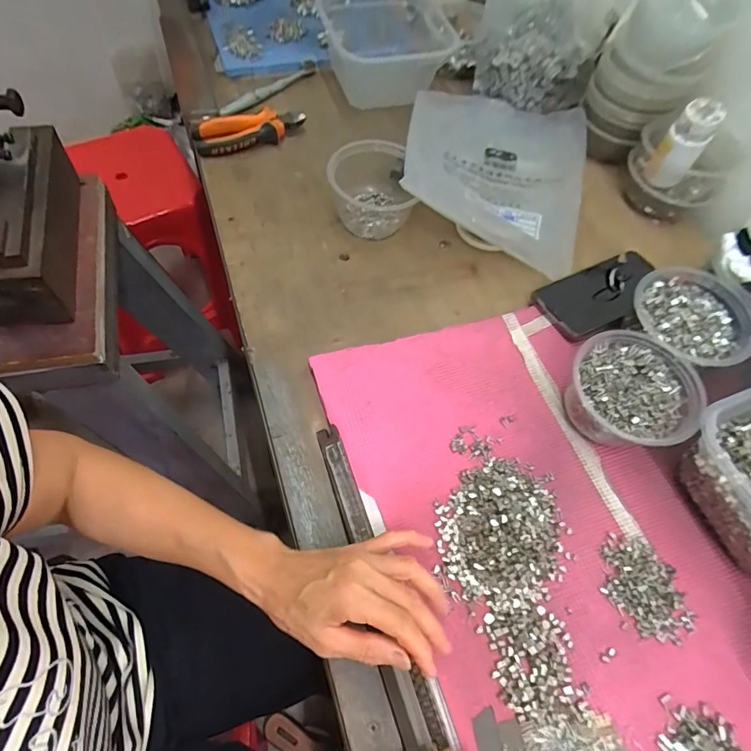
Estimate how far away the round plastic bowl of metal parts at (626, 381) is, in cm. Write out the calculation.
Opposite edges: (563, 396), (706, 396)
Actual size ≈ 13.5 cm
Apparent size = 706 - 563 = 143 px
Focal length ≈ 450 px
Distance = focal length * actual size / apparent size = 450 * 13.5 / 143 = 42.5 cm
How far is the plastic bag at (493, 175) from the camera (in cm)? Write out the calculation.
Opposite edges: (400, 182), (580, 204)
Actual size ≈ 22.5 cm
Apparent size = sqrt((580 - 400)^2 + (204 - 182)^2) = 181 px
Distance = focal length * actual size / apparent size = 450 * 22.5 / 181 = 55.9 cm
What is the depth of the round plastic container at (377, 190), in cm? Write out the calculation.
Opposite edges: (373, 140), (373, 240)
Actual size ≈ 12.0 cm
Apparent size = 240 - 140 = 100 px
Distance = focal length * actual size / apparent size = 450 * 12.0 / 100 = 54.0 cm
